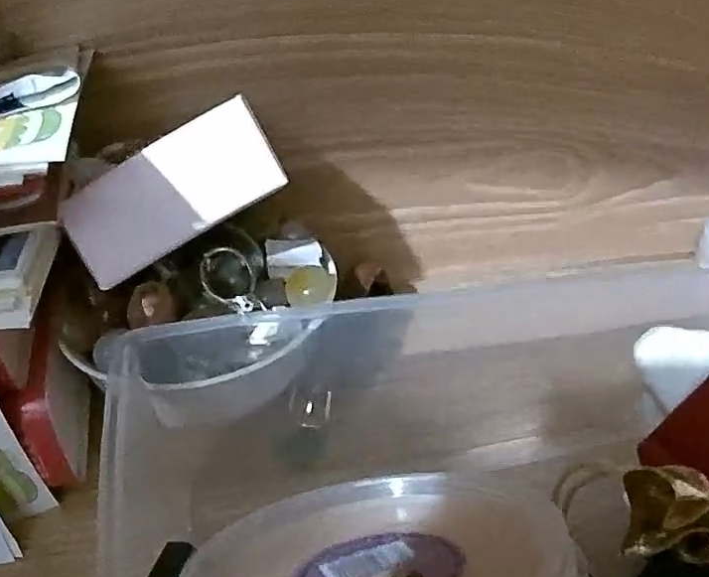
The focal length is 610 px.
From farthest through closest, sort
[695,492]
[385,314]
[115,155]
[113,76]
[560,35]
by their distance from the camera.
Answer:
[560,35] > [113,76] > [115,155] > [385,314] > [695,492]

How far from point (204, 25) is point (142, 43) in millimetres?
26

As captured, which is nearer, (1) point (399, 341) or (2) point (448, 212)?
(1) point (399, 341)

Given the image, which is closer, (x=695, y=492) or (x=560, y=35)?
(x=695, y=492)

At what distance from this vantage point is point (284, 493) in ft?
0.70

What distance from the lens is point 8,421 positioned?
17.1 centimetres

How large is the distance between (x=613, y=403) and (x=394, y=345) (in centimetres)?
11.1

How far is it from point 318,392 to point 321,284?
0.04 meters

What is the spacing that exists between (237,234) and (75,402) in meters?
0.09

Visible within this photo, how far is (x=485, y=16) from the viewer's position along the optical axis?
25.5cm

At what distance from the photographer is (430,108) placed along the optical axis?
275mm

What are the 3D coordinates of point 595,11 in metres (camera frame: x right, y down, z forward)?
(0.115, -0.141, 0.263)

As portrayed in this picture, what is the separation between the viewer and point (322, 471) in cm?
22.1

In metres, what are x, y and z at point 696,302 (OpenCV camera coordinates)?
(0.134, 0.001, 0.215)

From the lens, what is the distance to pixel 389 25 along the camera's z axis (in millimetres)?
249

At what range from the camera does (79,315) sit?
200 millimetres

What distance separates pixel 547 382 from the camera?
8.93 inches

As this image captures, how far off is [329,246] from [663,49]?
0.685 ft

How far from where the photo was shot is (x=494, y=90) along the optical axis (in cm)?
27.8

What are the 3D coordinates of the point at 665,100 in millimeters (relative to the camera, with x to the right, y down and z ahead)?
(170, -112, 300)

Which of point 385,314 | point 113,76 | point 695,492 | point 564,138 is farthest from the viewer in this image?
point 564,138

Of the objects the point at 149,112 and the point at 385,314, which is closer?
the point at 385,314

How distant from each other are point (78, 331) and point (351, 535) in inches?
5.61
